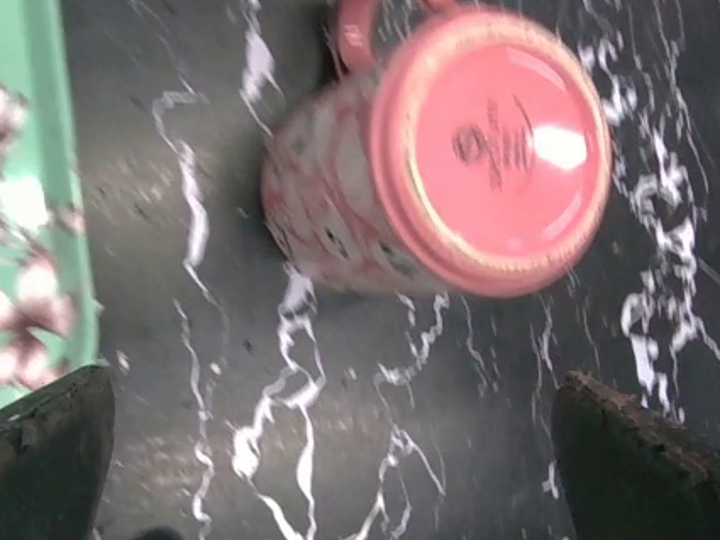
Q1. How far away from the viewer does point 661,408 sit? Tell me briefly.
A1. 397 mm from the camera.

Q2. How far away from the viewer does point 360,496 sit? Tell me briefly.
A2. 325 mm from the camera.

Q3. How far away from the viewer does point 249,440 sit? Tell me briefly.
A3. 305 mm from the camera.

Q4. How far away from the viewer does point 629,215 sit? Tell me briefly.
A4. 389 mm from the camera.

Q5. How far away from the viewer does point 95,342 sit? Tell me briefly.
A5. 281 mm from the camera.

